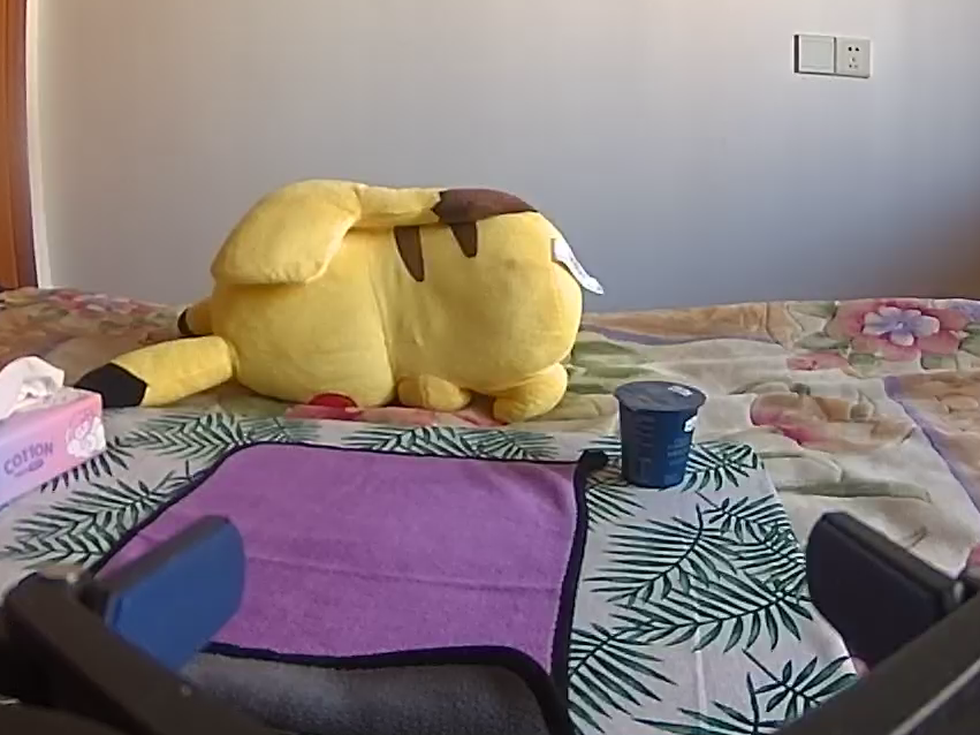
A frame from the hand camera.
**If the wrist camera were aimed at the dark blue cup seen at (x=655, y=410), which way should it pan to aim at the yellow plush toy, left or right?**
left

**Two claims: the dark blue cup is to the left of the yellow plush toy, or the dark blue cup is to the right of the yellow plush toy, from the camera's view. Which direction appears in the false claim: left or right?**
left

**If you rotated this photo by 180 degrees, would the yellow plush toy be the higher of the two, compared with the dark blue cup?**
no

